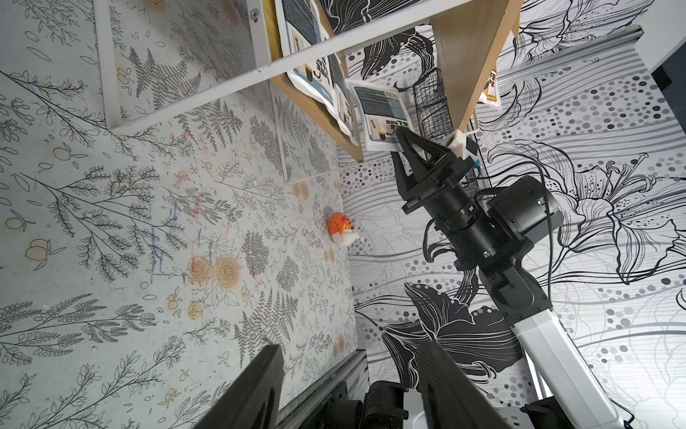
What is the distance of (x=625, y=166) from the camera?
2.208 ft

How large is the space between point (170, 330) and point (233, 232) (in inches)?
5.01

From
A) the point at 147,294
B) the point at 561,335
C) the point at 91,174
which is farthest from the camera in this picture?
the point at 561,335

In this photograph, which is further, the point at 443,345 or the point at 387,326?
the point at 387,326

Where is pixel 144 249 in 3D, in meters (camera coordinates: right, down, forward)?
(-0.186, 0.029, 0.221)

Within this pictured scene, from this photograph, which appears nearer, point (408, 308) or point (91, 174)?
point (91, 174)

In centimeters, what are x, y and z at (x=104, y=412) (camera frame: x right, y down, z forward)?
(-17.8, 13.4, 17.7)

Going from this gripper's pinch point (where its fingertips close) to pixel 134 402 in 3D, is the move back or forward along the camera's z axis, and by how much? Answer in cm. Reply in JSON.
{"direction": "forward", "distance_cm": 9.8}

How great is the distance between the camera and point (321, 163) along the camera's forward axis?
2.311ft

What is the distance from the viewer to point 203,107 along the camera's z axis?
12.64 inches

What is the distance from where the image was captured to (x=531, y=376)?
63.2 cm

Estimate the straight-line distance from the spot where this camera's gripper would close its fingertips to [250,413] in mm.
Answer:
38

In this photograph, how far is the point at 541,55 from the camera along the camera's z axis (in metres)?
0.764

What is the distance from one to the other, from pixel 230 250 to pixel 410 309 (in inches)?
24.05

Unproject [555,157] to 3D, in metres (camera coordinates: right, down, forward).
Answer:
(0.631, -0.166, 0.732)

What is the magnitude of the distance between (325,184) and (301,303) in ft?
1.152

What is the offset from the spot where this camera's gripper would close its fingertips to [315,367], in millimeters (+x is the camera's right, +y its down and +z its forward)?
(-60, 222, 368)

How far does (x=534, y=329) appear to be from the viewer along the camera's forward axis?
1.060 ft

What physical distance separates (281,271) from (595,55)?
1112 mm

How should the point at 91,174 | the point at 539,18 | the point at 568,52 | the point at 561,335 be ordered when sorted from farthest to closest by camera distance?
the point at 568,52
the point at 539,18
the point at 561,335
the point at 91,174

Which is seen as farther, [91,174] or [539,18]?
[539,18]

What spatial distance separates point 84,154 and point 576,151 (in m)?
1.045

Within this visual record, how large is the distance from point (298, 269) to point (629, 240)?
85.5 centimetres

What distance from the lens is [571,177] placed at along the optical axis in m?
0.707

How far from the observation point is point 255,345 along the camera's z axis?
1.069ft

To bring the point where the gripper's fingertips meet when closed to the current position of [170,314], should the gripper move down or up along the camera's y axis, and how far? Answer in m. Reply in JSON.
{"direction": "down", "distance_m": 0.038}

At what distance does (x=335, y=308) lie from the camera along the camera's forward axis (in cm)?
60.5
